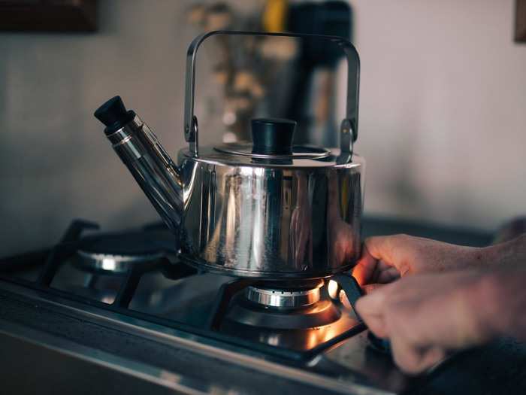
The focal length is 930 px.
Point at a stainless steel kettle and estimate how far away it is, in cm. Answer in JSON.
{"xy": [252, 189], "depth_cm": 80.2}
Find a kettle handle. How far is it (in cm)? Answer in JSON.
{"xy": [351, 86], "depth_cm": 94.1}
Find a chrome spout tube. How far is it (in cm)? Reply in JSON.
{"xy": [150, 169], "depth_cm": 85.2}
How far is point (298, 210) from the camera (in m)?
0.81
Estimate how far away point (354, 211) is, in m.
0.85
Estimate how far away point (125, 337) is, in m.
0.79
